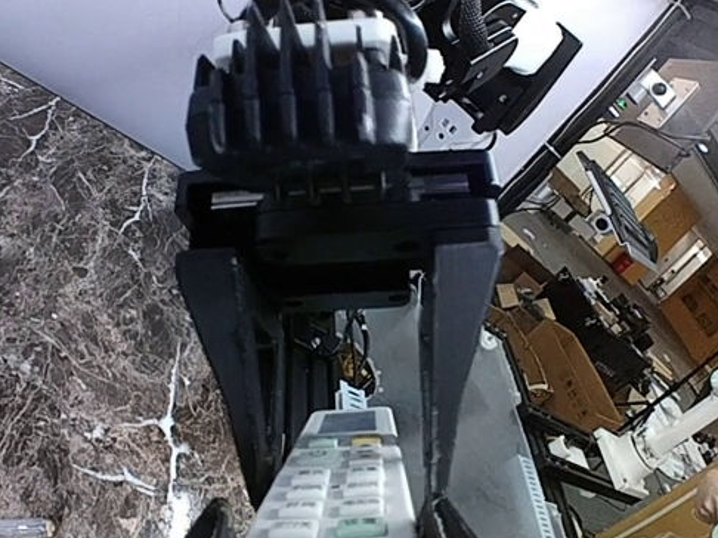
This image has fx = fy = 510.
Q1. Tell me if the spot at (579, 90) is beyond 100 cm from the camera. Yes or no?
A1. no

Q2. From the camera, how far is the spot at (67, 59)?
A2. ~64.7 cm

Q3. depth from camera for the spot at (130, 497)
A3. ~33.9 cm

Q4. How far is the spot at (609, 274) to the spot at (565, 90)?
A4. ~486.8 cm

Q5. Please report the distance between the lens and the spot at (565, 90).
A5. ~74.7 cm

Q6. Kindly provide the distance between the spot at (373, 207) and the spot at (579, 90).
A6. ~75.3 cm

